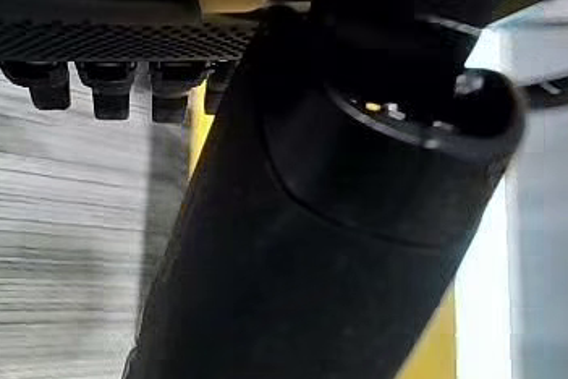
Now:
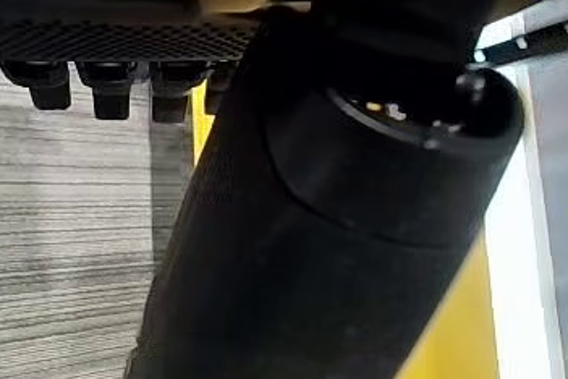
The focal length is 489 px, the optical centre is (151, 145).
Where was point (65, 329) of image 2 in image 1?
[50, 319]
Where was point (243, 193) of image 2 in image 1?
on the gripper
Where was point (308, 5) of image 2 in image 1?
on the gripper
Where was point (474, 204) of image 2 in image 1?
on the gripper
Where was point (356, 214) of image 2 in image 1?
on the gripper
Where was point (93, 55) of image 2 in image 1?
on the gripper
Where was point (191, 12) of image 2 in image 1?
on the gripper
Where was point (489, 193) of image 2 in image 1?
on the gripper
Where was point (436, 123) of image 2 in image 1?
on the gripper
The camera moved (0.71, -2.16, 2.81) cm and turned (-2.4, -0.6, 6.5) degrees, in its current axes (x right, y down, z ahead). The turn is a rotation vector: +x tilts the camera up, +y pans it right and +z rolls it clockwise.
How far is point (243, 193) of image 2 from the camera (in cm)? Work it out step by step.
Match in image 1: it moves with the camera, so can't triangulate
Depth ≈ 8.2 cm
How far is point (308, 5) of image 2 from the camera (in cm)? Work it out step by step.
Match in image 1: it moves with the camera, so can't triangulate
Depth ≈ 7.1 cm
